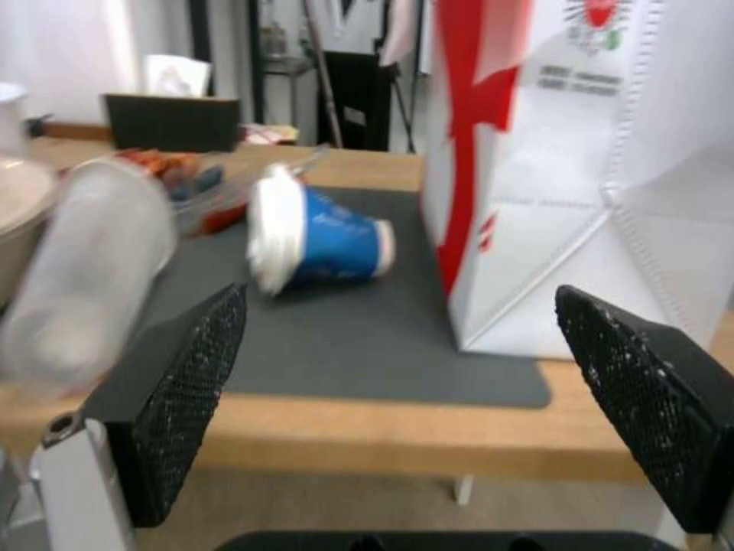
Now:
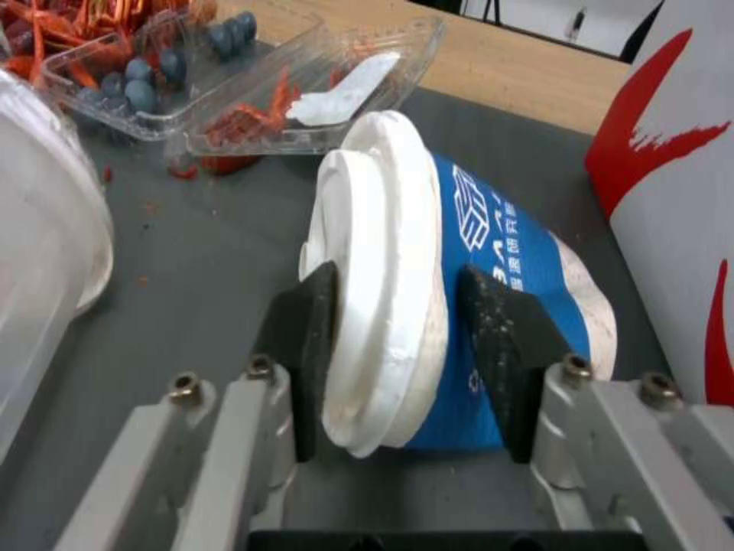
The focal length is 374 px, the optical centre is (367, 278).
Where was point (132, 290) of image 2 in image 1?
[175, 273]
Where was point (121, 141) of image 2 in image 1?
hidden
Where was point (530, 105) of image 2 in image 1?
[394, 186]
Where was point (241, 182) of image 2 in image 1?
[223, 235]
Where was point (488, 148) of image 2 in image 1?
[364, 206]
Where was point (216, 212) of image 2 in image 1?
[211, 246]
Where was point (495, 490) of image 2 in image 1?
[348, 308]
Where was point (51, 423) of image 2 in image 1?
[150, 310]
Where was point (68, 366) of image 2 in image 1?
[152, 296]
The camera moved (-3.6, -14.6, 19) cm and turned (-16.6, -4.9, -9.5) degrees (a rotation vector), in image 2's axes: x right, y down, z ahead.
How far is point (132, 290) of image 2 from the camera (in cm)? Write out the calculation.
In image 1: (175, 273)
Lens distortion: small
With the camera's turn undone = (175, 273) rotated by (16.6, 4.9, 9.5) degrees = (217, 133)
Shift in y = 133 - 290 = -157 px
Pixels from centre = 133 - 278 = -145 px
Depth = (focal length · move down - pixels from centre · move ahead) / shift = (374 · (-14.6) - (-145) · 19) / (-157) = (-5460.4 - (-2755)) / (-157) = -2705.4 / (-157) = 17.2 cm
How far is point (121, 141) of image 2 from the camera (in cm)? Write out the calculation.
In image 1: hidden, so can't triangulate
Depth by eye ≈ 24.1 cm
